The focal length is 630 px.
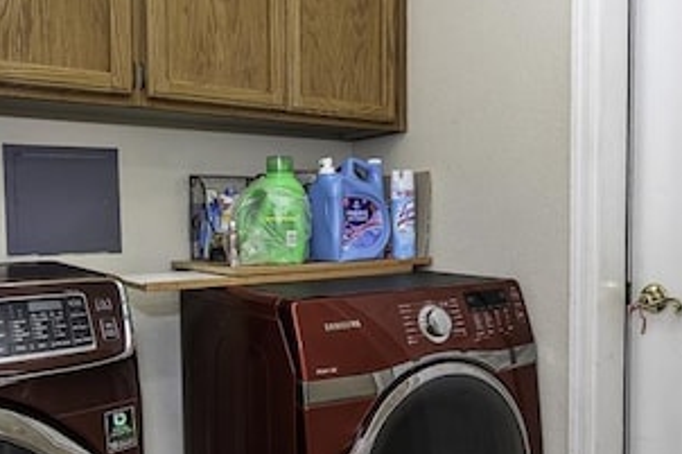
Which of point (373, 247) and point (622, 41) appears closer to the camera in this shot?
point (622, 41)

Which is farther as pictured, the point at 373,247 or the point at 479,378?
the point at 373,247

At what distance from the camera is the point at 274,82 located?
1746mm

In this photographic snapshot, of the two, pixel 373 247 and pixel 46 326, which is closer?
pixel 46 326

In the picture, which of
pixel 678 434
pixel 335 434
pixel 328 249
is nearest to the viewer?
pixel 335 434

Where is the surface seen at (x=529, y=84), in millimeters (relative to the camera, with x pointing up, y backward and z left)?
(367, -1646, -489)

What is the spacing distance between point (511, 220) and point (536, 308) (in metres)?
0.25

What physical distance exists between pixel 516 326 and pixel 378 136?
2.83 feet

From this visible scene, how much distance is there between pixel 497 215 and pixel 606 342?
0.43 m

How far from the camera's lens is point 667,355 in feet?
5.02

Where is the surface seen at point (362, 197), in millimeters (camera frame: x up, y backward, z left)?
(85, -1860, -63)

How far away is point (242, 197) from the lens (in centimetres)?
180

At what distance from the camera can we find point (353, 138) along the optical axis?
2.24 metres

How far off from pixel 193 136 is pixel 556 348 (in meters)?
1.22

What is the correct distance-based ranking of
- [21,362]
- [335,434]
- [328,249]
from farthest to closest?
[328,249] > [335,434] > [21,362]

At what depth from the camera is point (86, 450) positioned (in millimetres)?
1094

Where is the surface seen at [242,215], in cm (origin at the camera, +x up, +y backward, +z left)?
(3, -177, 28)

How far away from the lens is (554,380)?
1.60 meters

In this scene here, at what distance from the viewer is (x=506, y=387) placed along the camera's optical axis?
4.99 feet

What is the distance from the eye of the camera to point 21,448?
1021mm

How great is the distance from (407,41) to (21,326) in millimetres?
1425

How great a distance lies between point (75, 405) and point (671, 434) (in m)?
1.36

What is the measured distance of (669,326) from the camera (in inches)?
60.0
